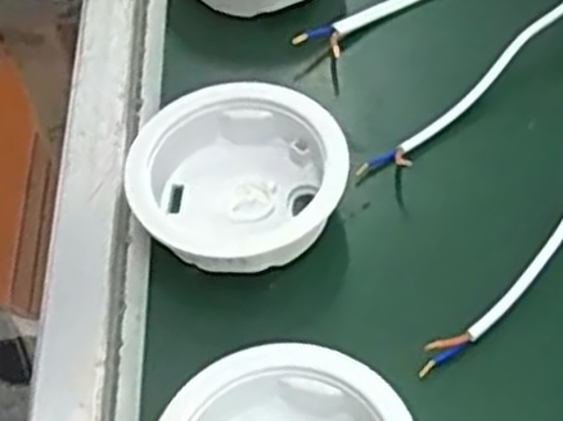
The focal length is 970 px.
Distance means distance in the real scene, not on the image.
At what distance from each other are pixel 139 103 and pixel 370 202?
0.099 m

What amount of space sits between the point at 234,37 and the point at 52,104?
0.160 m

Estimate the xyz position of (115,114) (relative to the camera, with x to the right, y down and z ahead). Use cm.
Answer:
(-6.1, -3.5, 35.4)

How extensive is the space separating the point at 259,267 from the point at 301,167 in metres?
0.047

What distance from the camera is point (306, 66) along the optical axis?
380 millimetres

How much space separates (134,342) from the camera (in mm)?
311

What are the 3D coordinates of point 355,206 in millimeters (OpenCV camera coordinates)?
(26, -1, 340)

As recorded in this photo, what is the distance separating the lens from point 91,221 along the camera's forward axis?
1.086 ft

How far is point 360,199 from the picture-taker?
1.118 feet

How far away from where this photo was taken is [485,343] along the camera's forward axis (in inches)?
12.14

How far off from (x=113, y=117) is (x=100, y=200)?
0.116ft

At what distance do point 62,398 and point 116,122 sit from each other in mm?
109

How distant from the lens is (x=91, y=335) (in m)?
0.305

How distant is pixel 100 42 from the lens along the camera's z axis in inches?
14.90

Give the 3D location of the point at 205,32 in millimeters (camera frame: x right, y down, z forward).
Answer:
(-32, -73, 401)

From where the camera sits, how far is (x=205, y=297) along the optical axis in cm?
31.7

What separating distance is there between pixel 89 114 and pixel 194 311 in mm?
89

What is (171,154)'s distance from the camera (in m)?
0.352
